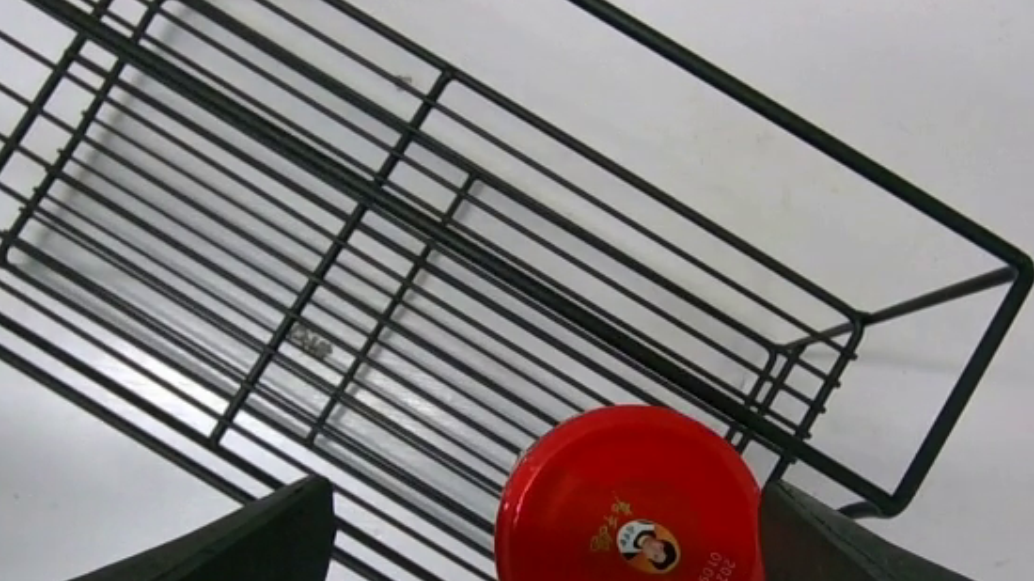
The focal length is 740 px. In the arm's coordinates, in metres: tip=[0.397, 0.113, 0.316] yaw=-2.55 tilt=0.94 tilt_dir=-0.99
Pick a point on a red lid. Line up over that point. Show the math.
Red lid: pixel (626, 519)
Going straight down, the gripper lands at: (544, 489)
Offset right in the image ~ 0.019 m
Offset up in the image ~ -0.007 m
Image right, in the arm's axes = (cos(yaw), sin(yaw)) = (cos(-2.55), sin(-2.55)) = (-0.830, -0.558)
Image up, in the arm's axes = (-sin(yaw), cos(yaw)) = (0.558, -0.830)
Move = offset right * image right + offset up * image up = 0.019 * (-0.830, -0.558) + (-0.007) * (0.558, -0.830) = (-0.020, -0.005) m
New position = tip + move = (0.397, 0.113) + (-0.020, -0.005) = (0.377, 0.108) m
Distance to move = sqrt((-0.020)**2 + (-0.005)**2) = 0.021 m
Lined up before moving (within 0.02 m)? 0.021 >= 0.02, so no
